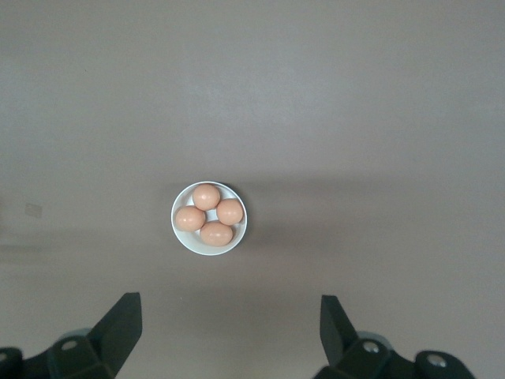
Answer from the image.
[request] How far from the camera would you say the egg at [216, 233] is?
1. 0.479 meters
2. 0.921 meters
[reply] 1
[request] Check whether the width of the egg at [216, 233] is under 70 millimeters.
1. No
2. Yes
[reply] 2
